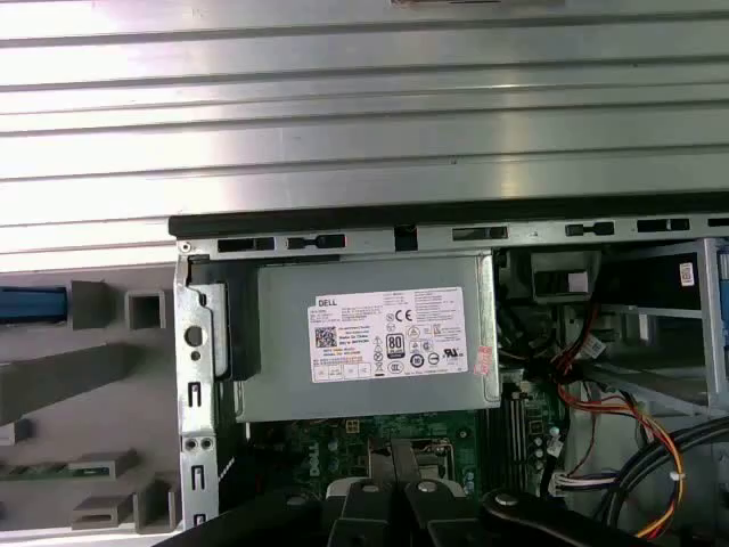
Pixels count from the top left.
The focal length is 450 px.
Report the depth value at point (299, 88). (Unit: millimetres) 387 millimetres
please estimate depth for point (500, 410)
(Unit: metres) 0.36 metres
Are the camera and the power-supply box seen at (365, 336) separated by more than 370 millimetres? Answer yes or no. no
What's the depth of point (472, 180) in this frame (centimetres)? 39 centimetres
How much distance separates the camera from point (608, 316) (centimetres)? 37 centimetres
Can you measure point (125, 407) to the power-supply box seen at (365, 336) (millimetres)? 257 millimetres
